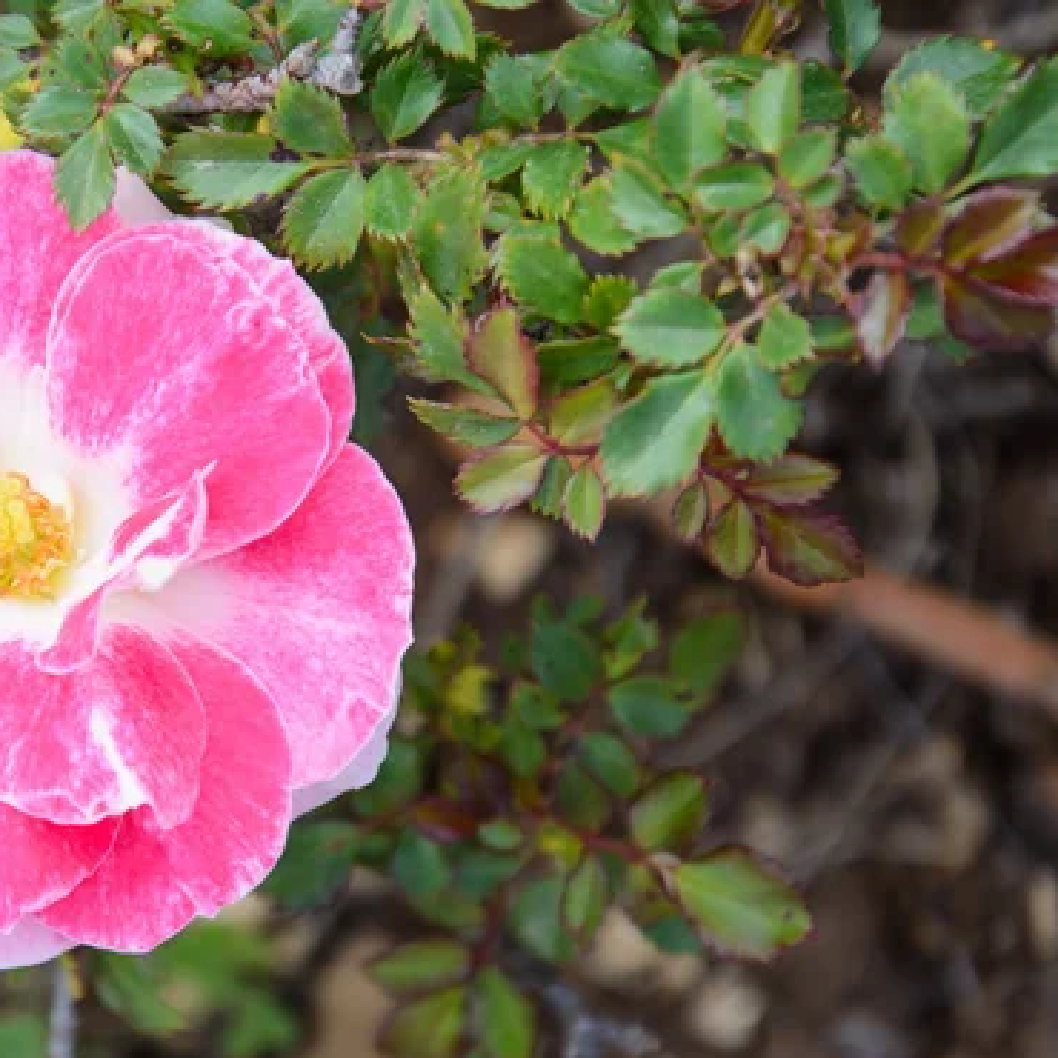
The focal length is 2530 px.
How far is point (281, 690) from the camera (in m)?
0.201
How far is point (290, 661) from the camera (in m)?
0.201
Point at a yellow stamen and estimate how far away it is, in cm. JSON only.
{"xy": [15, 536], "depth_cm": 21.1}
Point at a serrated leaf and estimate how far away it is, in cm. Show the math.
Position in the image: (230, 170)
Edge pixels: (167, 164), (301, 175)
Apparent span = √((301 - 167)² + (175 - 164)²) = 134 px
Real span ≈ 1.1 cm
Depth = focal length × real span / apparent span = 2530 × 1.1 / 134 = 20.8 cm
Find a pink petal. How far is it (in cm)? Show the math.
Position in the image: (315, 613)
Edge pixels: (295, 784), (347, 447)
Apparent span = √((347 - 295)² + (784 - 447)²) = 341 px
Real span ≈ 2.7 cm
Depth = focal length × real span / apparent span = 2530 × 2.7 / 341 = 20.0 cm
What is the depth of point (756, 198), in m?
0.187
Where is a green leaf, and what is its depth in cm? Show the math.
Position in the image: (742, 905)
Edge pixels: (676, 870), (804, 936)
Apparent span = √((804 - 676)² + (936 - 870)²) = 144 px
Real span ≈ 1.4 cm
Depth = focal length × real span / apparent span = 2530 × 1.4 / 144 = 24.6 cm
